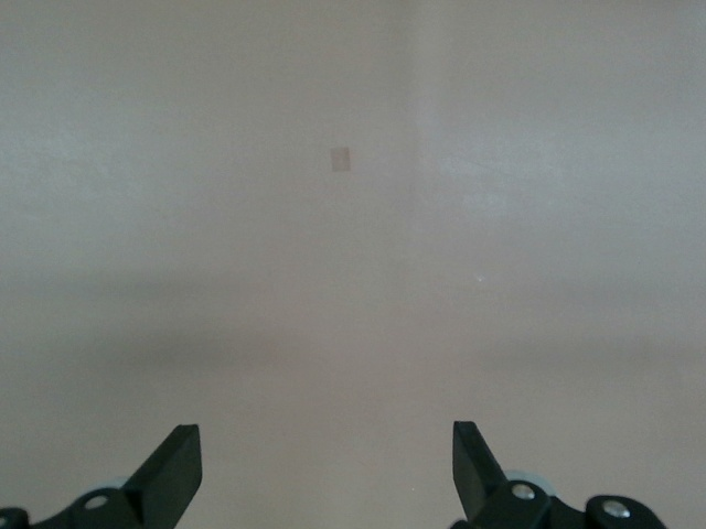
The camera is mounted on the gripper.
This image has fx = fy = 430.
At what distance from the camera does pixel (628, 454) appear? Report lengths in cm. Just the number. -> 63.0
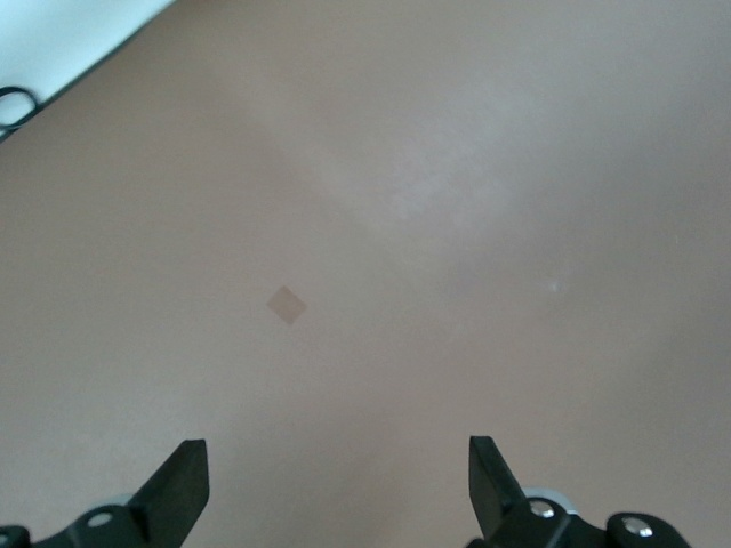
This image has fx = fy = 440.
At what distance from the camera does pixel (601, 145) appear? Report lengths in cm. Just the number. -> 41.6
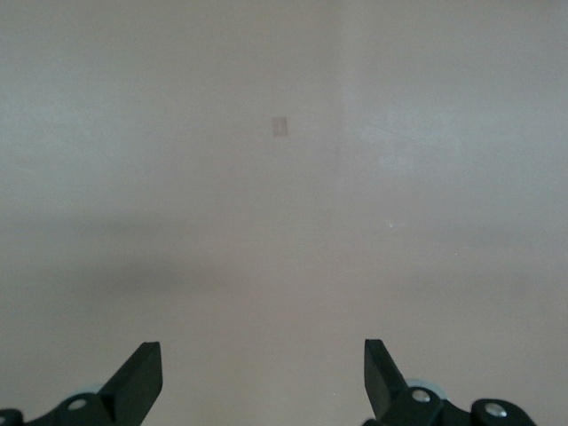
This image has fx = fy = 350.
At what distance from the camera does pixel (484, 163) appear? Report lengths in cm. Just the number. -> 57.1
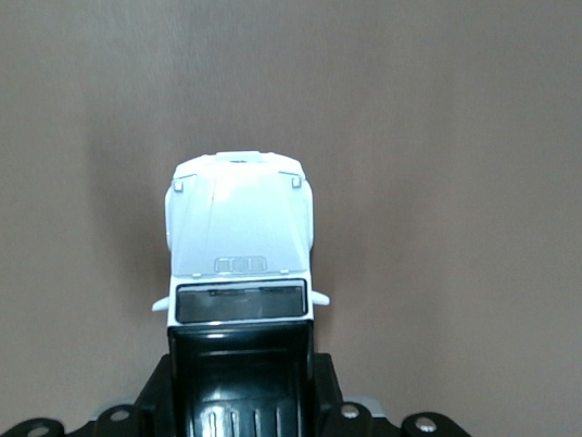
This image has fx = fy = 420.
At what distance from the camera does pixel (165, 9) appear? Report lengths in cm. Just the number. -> 15.6
